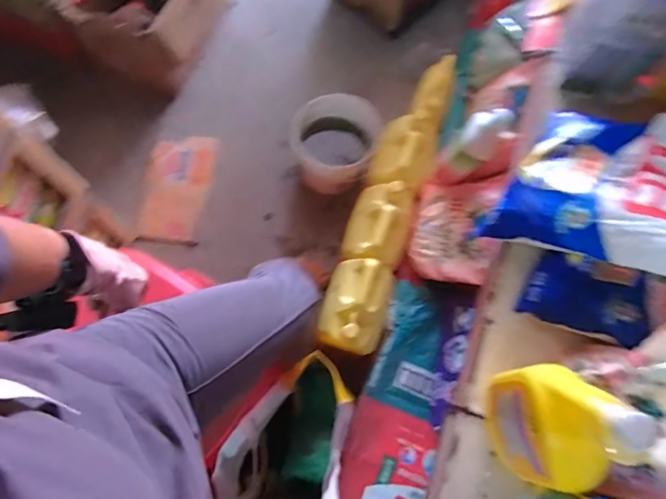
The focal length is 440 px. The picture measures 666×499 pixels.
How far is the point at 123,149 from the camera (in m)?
1.291

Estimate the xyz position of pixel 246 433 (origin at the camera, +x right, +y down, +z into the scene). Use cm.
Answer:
(-16.5, 34.7, 82.4)

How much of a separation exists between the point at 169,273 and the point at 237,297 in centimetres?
22.7

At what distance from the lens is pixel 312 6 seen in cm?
150.7

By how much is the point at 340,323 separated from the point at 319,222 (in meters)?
0.367

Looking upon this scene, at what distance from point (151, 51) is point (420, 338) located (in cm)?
102.1

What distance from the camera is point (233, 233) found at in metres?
1.220

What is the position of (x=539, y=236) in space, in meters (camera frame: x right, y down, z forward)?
(0.265, -0.017, 0.589)

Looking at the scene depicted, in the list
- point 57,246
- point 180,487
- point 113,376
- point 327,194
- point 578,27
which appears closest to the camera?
point 180,487

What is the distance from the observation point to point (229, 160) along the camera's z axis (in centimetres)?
127.8

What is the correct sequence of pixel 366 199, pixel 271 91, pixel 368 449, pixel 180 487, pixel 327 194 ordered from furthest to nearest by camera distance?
pixel 271 91 > pixel 327 194 > pixel 366 199 > pixel 368 449 > pixel 180 487

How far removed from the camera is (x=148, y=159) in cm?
123.9

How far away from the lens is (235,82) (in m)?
1.347

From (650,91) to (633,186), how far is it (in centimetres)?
23.5

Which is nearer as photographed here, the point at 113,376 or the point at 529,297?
the point at 113,376

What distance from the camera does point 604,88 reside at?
2.246 feet

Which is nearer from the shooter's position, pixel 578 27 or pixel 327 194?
pixel 578 27

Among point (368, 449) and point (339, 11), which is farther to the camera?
point (339, 11)

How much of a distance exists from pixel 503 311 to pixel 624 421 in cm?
25.0

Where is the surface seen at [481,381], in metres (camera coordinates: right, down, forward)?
(0.191, 0.171, 0.585)

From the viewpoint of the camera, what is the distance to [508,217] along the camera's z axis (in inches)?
24.05

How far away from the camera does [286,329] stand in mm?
599

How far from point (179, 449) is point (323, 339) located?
60.0 cm
